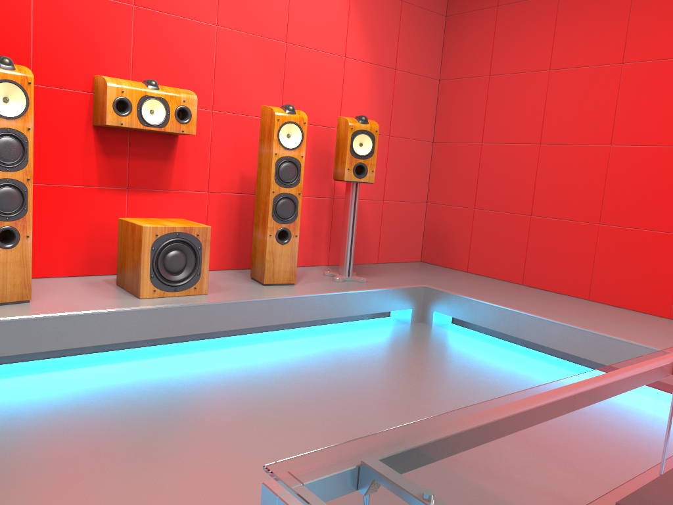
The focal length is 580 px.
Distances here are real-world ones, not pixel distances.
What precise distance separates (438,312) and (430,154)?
1602 millimetres

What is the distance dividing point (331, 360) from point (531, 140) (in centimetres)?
225

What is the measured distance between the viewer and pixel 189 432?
203cm

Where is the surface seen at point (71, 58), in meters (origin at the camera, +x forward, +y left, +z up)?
(3.04, 1.38, 1.01)

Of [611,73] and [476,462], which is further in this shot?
[611,73]

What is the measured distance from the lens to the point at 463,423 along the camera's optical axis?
0.60 meters

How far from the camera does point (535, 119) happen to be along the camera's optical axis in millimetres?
4075

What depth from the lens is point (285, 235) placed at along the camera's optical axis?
345 cm

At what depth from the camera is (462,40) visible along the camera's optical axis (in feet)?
15.0

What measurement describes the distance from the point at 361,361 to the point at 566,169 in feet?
6.66

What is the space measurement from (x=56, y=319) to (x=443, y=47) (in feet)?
11.9

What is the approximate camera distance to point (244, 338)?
3.18 metres

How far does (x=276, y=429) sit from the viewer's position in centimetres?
211

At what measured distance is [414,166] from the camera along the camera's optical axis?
4.73 metres

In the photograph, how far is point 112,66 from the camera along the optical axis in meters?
3.17

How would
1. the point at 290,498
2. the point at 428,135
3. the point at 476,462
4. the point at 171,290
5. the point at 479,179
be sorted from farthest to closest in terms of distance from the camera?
the point at 428,135, the point at 479,179, the point at 171,290, the point at 476,462, the point at 290,498

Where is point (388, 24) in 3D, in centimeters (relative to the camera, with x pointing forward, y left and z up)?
(433, -38, 169)

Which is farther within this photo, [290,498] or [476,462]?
[476,462]

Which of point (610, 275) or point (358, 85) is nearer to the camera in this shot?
point (610, 275)

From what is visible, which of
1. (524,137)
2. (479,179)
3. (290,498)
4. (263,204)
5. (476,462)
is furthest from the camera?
(479,179)

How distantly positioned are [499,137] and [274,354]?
8.04 ft

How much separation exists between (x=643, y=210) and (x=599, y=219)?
28 centimetres

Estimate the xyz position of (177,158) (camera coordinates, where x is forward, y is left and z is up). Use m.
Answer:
(3.48, 0.95, 0.56)
